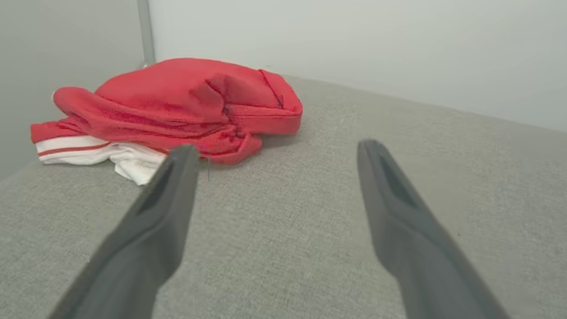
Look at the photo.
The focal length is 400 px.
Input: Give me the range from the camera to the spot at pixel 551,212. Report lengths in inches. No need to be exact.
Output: Around 12 in.
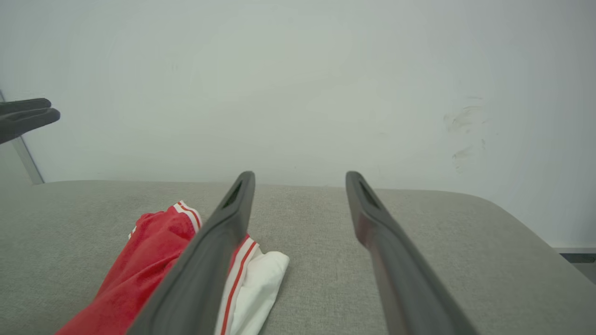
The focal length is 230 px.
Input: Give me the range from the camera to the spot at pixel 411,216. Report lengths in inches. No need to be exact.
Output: Around 15 in.
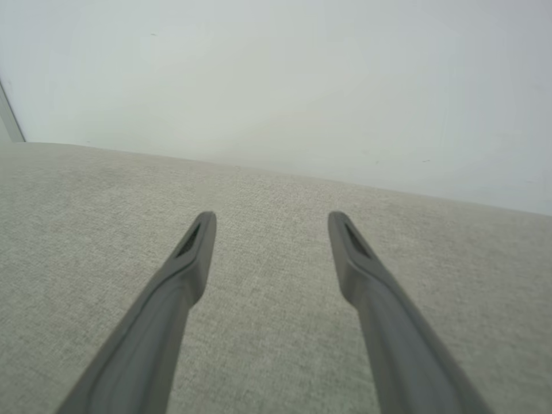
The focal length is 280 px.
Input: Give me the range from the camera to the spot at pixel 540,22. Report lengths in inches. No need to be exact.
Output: Around 12 in.
